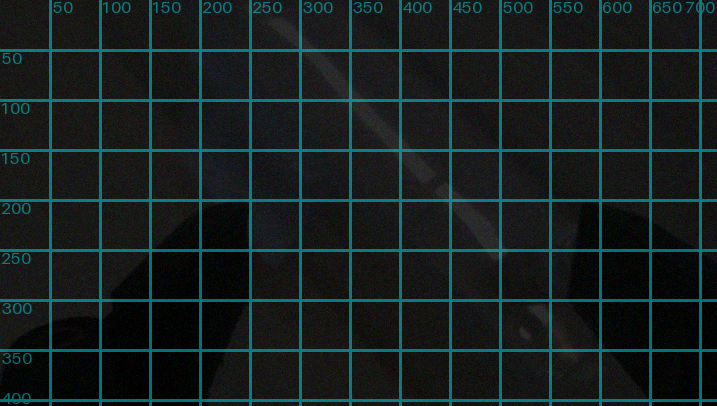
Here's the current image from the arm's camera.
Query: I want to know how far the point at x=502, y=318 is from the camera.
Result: ~0.23 meters
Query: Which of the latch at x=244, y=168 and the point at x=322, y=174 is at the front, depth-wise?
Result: The point at x=322, y=174
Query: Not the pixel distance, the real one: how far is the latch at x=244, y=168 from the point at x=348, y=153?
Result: ~0.08 meters
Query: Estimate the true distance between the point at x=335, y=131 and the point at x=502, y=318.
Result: ~0.13 meters
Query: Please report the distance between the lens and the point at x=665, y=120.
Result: ~0.25 meters
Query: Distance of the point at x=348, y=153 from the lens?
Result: ~0.25 meters
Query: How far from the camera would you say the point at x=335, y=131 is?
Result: ~0.25 meters
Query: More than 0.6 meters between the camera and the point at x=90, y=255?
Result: No
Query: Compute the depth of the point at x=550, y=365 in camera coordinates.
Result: ~0.22 meters
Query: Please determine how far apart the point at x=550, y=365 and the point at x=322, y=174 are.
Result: ~0.16 meters
